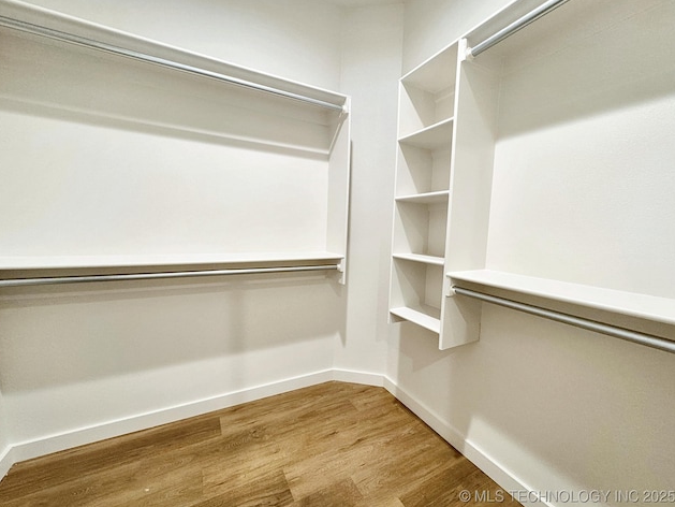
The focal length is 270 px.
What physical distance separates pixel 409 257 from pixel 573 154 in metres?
0.82

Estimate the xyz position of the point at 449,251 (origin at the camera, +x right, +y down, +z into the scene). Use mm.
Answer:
(529, -8, 1274)

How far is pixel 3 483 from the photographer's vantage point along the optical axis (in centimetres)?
124

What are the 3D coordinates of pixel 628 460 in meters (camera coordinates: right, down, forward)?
(1.01, 0.72, 0.93)

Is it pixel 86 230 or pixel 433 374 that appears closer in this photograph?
pixel 86 230

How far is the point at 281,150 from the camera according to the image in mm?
1836

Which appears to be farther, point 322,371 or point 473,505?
point 322,371

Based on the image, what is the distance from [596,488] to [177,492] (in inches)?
68.6

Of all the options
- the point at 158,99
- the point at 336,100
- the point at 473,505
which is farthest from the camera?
the point at 336,100

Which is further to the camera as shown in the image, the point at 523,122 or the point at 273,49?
the point at 273,49

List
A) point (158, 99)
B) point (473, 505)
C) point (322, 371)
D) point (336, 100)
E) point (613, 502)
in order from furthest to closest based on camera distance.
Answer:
point (322, 371), point (336, 100), point (158, 99), point (473, 505), point (613, 502)

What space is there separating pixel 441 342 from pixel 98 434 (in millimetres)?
1948

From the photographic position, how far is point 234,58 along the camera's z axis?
168 centimetres

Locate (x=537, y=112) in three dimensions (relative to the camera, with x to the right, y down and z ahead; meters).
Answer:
(0.87, -0.62, 1.18)

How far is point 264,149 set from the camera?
70.3 inches

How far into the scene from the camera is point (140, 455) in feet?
4.66

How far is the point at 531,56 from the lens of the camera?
3.89 ft

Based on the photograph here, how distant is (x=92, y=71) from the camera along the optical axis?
4.43 ft

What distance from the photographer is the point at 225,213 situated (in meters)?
1.71

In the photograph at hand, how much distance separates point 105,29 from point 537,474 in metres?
2.71

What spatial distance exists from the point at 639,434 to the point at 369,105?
2148mm

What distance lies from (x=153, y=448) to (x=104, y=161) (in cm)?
158

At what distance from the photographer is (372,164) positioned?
1992 millimetres
